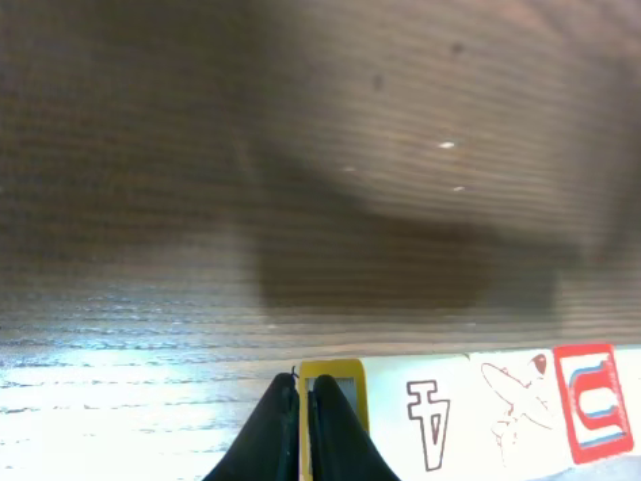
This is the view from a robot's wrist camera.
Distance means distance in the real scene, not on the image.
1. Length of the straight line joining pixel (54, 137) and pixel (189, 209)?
3.8 centimeters
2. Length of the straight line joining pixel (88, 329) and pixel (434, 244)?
12.4 centimeters
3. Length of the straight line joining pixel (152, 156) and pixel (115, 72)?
2.3 centimeters
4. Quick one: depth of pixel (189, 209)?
12.7 centimeters
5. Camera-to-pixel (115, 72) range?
11.3 centimeters
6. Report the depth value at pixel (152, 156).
12.1 centimeters
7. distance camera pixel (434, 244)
17.4 centimeters
